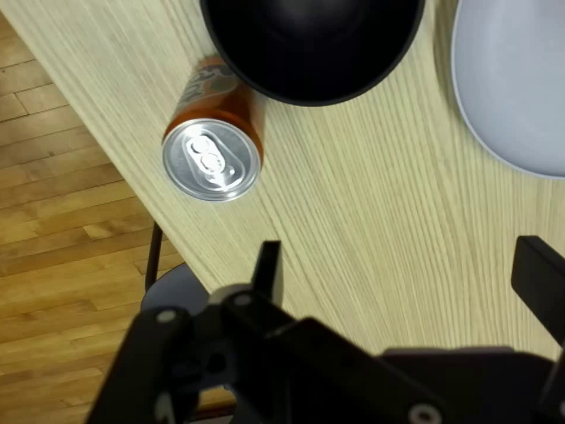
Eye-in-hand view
Q1. What's the depth of the upright orange soda can at (x=212, y=159) in this frame? Give it in cm.
A1. 24.1

Q2. Check if the black bowl at (x=314, y=53) is closer to camera than the grey plate at (x=555, y=118).
A2. Yep

Q3. Find how much deeper point (x=126, y=156) is than point (x=66, y=52) in this image. Give it in cm.
A3. 5.0

Q4. Which is further into the scene, point (x=262, y=221) or point (x=350, y=126)?
A4. point (x=262, y=221)

Q5. For point (x=454, y=246) and point (x=41, y=381), which is farther from the camera?
A5. point (x=41, y=381)

Q6. Tell me the distance between the black bowl at (x=314, y=53) and the upright orange soda can at (x=212, y=159). Give it in cm.
A6. 10.8

Q7. Depth reading at point (x=355, y=252)? Give it in cm.
A7. 42.6

Q8. How much is the distance from the grey plate at (x=555, y=118) to point (x=355, y=252)? Give it in cm.
A8. 21.1

